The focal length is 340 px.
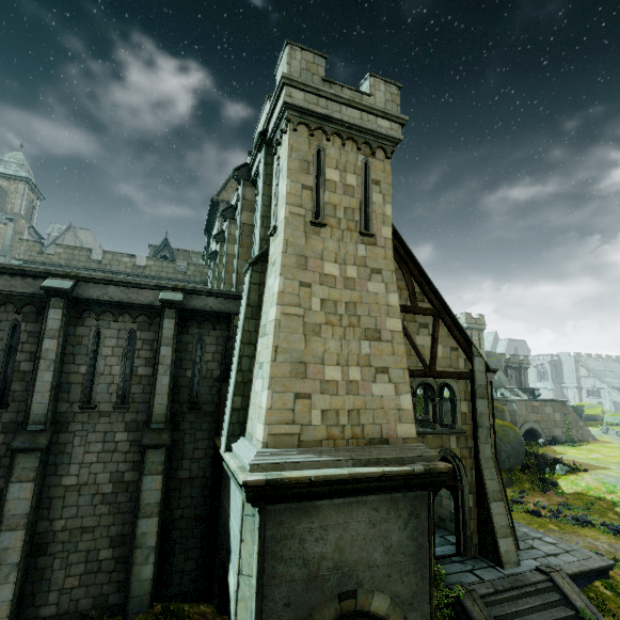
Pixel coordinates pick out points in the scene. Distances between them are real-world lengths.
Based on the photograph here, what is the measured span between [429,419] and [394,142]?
12069mm

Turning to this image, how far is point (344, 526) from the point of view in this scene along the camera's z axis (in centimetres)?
764

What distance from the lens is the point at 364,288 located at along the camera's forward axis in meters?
9.85

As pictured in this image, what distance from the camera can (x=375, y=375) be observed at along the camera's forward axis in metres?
9.26

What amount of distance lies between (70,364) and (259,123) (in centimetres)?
1081

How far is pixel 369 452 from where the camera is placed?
842 centimetres

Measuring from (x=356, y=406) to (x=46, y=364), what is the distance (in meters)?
9.12

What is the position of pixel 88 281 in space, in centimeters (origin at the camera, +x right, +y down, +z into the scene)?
(-714, -92, 1083)

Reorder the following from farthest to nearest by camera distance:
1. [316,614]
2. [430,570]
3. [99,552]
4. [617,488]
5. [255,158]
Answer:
[617,488], [255,158], [99,552], [430,570], [316,614]

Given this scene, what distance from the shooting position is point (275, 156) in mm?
11145

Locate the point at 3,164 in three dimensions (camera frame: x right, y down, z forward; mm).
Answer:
(-39870, -18874, 43959)

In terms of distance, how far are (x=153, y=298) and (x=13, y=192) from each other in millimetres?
47697

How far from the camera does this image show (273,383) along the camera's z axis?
815cm

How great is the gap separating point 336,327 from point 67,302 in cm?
862

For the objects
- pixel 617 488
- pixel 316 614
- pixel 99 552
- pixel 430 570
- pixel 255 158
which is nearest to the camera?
pixel 316 614

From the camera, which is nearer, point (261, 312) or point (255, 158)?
point (261, 312)

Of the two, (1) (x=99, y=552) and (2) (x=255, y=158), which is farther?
(2) (x=255, y=158)

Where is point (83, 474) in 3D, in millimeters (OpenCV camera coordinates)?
(-6818, 4952, 10014)

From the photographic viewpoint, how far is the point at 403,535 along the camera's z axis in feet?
26.7

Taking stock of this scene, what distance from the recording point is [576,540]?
16.7m

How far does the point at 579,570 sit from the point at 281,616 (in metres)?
11.4

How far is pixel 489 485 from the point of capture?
41.1 feet

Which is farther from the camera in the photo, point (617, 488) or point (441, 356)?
point (617, 488)
